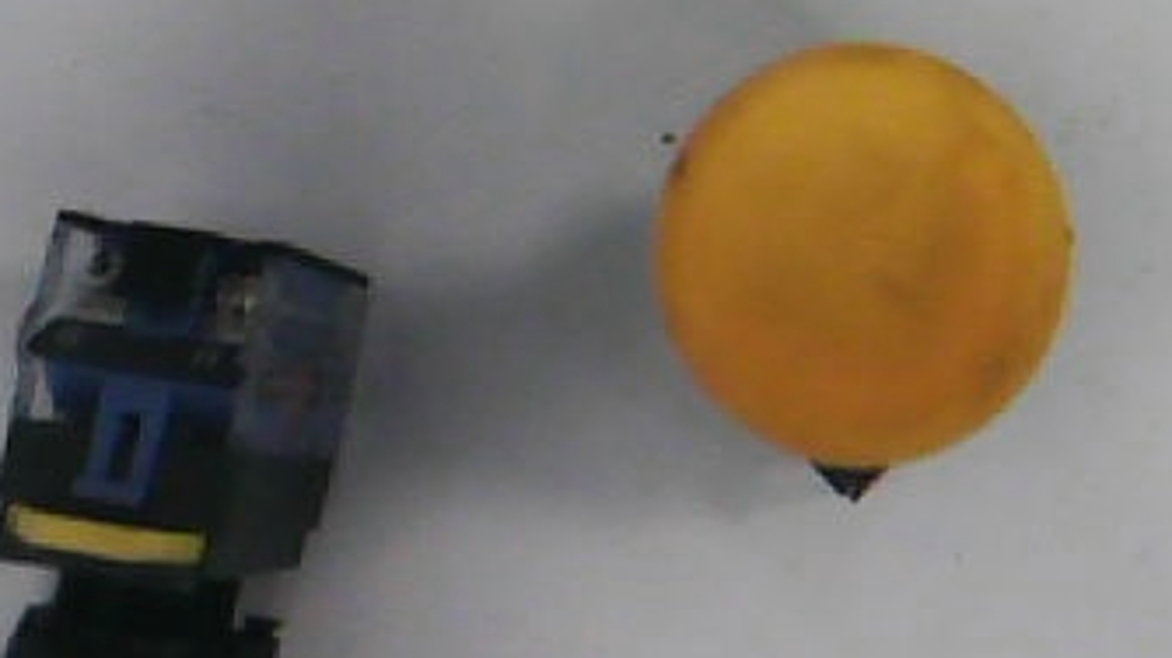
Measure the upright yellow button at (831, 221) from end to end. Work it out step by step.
Physical span ≈ 3.8 cm
Edge pixels: (714, 104), (1011, 401)
Span in the image = √((1011 - 714)² + (401 - 104)²) = 420 px
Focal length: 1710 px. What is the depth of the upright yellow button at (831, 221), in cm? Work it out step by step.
Depth = focal length · physical span / span in the image = 1710 · 3.8 / 420 = 15.5 cm
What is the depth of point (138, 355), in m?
0.19
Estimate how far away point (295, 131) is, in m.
0.24
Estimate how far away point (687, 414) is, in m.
0.23
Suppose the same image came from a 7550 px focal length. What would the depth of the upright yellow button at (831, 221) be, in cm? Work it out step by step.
Depth = focal length · physical span / span in the image = 7550 · 3.8 / 420 = 68.3 cm
